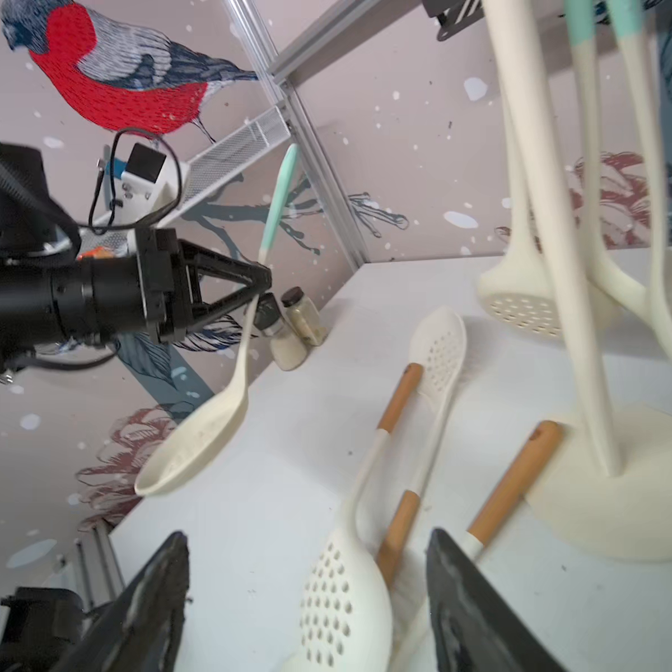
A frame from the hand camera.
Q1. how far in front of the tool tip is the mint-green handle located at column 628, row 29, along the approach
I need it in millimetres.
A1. 132 millimetres more.

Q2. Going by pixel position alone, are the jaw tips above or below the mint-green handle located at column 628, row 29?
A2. In the frame, the jaw tips are below the mint-green handle located at column 628, row 29.

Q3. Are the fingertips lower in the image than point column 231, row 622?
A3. No.

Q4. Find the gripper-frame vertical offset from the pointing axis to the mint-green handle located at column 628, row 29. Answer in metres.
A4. You'd move 0.12 metres up.

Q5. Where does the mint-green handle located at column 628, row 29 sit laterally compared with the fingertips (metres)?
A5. Close to 0.13 metres right.

